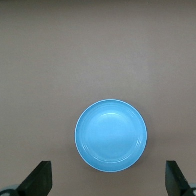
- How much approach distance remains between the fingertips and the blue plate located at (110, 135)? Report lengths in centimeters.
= 38
